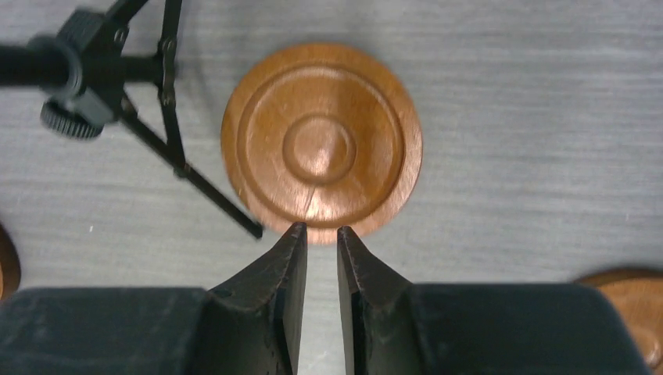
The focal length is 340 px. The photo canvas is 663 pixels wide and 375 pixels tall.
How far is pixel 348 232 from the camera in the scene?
0.13 meters

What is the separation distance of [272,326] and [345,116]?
0.14m

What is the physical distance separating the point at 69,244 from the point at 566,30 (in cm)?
32.8

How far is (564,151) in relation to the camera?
17.7 cm

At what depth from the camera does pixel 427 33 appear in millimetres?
167

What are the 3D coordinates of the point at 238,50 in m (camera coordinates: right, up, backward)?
(-0.048, 0.076, -0.181)

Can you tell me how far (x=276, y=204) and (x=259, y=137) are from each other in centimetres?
4.1

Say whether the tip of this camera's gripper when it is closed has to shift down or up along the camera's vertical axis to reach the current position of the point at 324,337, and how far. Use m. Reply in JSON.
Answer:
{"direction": "down", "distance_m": 0.084}

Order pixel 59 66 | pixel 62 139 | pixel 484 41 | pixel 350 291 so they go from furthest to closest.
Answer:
1. pixel 62 139
2. pixel 484 41
3. pixel 59 66
4. pixel 350 291

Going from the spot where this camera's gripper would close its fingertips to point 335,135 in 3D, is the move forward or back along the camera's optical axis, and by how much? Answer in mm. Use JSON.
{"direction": "forward", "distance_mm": 35}

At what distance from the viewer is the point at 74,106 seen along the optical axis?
0.415ft

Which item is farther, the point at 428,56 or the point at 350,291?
the point at 428,56

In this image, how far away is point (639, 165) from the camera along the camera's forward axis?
0.17 metres

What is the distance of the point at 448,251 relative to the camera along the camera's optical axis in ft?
0.67

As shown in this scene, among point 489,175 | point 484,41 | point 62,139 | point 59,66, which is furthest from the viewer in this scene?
point 62,139

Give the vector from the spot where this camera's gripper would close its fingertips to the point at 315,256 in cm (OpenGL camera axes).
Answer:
(-0.5, -2.3, -6.6)

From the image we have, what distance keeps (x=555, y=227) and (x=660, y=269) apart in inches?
2.50

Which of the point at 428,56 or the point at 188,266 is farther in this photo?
the point at 188,266

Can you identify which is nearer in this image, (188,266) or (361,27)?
(361,27)

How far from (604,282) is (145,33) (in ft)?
0.96

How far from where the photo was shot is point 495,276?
20.4cm

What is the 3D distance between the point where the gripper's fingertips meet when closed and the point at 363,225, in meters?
0.05

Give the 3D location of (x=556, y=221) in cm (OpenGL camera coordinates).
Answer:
(12.9, -1.7, -18.9)

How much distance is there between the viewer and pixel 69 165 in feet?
0.71

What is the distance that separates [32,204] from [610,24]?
354 millimetres

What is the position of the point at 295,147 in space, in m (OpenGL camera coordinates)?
(-0.018, 0.025, -0.190)

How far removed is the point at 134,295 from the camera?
0.110 ft
